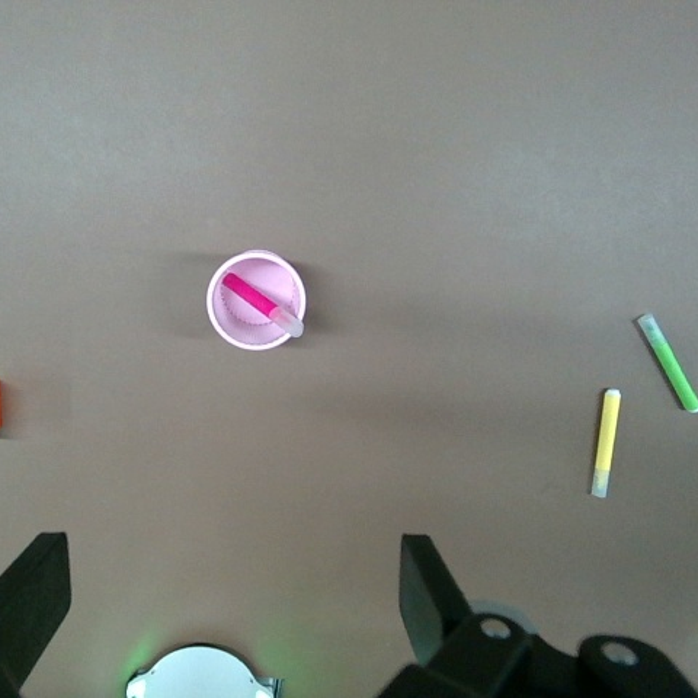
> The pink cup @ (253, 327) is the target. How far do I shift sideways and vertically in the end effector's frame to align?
0.009 meters left, then 0.053 meters up
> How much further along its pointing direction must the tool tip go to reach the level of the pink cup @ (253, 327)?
0.437 meters
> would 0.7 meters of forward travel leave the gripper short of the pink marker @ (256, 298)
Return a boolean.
false
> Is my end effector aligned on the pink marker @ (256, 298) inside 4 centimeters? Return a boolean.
false
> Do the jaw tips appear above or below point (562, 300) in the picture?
below
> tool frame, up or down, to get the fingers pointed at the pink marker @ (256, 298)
up
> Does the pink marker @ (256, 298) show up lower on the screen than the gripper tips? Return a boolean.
false
